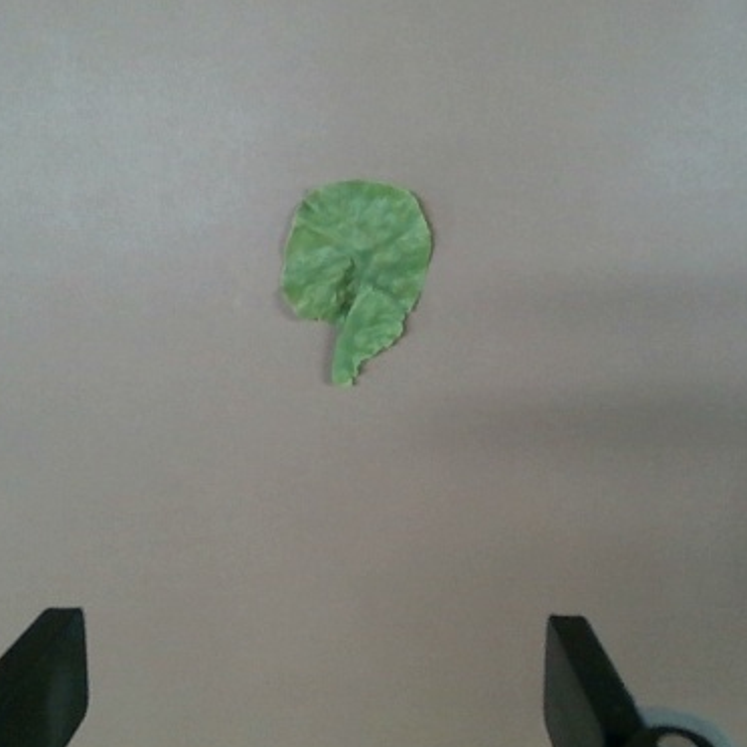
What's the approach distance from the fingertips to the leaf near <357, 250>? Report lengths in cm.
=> 40.9 centimeters
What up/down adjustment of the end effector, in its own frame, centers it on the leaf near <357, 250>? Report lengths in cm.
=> 10.5 centimeters up
